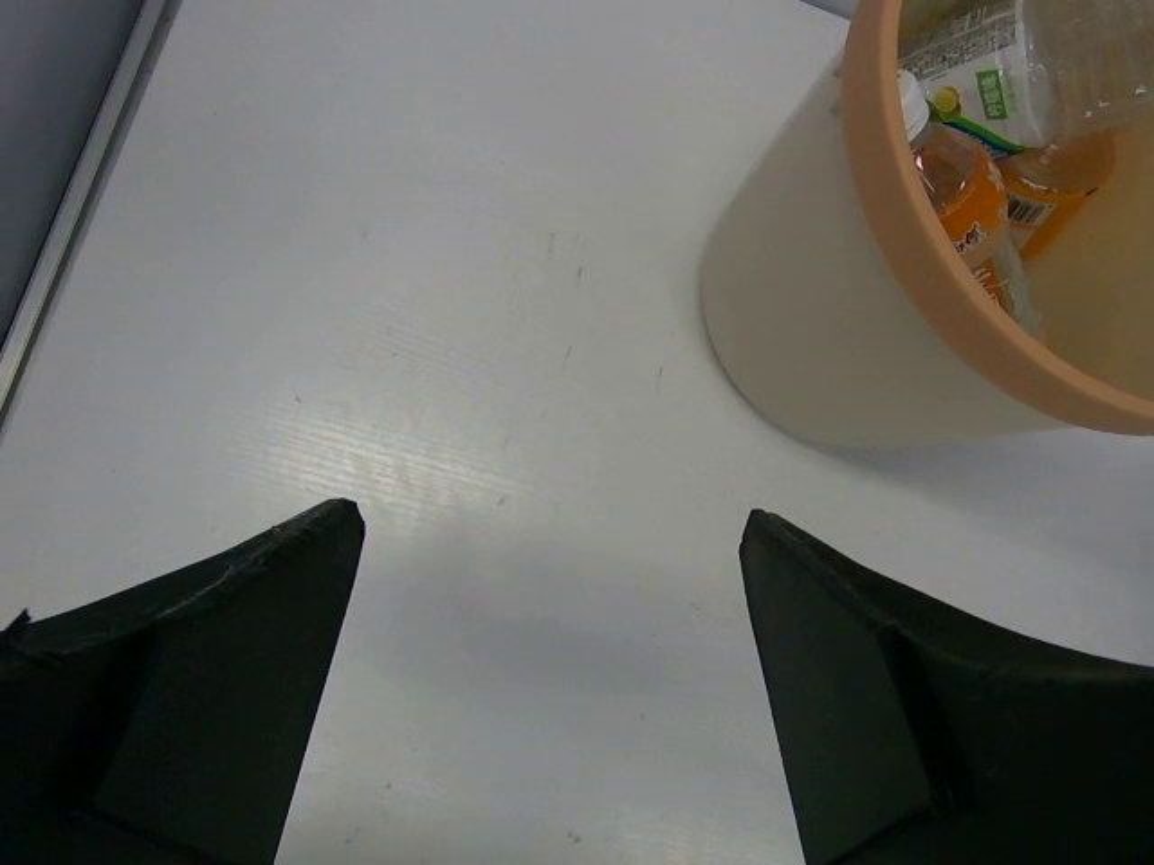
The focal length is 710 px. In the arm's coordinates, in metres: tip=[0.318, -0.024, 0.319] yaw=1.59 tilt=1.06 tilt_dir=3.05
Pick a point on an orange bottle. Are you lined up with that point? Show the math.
Orange bottle: pixel (1052, 181)
Spot straight below the gripper: (475, 542)
Error right in the picture ≈ 0.279 m
Error up in the picture ≈ 0.185 m
Picture right, in the arm's axes = (cos(yaw), sin(yaw)) = (cos(1.59), sin(1.59)) = (-0.019, 1.000)
Picture up, in the arm's axes = (-sin(yaw), cos(yaw)) = (-1.000, -0.019)
Move = error right * picture right + error up * picture up = 0.279 * (-0.019, 1.000) + 0.185 * (-1.000, -0.019) = (-0.190, 0.275) m
Target = tip + move = (0.318, -0.024) + (-0.190, 0.275) = (0.128, 0.251) m
Distance to move = sqrt((-0.190)^2 + 0.275^2) = 0.334 m
Lined up (within 0.02 m)? 0.334 >= 0.02, so no
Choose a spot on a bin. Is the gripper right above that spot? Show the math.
Bin: pixel (851, 325)
Spot straight below the gripper: (475, 542)
Error right in the picture ≈ 0.146 m
Error up in the picture ≈ 0.090 m
Picture right, in the arm's axes = (cos(yaw), sin(yaw)) = (cos(1.59), sin(1.59)) = (-0.019, 1.000)
Picture up, in the arm's axes = (-sin(yaw), cos(yaw)) = (-1.000, -0.019)
Move = error right * picture right + error up * picture up = 0.146 * (-0.019, 1.000) + 0.090 * (-1.000, -0.019) = (-0.093, 0.144) m
Target = tip + move = (0.318, -0.024) + (-0.093, 0.144) = (0.225, 0.120) m
Distance to move = sqrt((-0.093)^2 + 0.144^2) = 0.171 m
Lined up (within 0.02 m)? 0.171 >= 0.02, so no
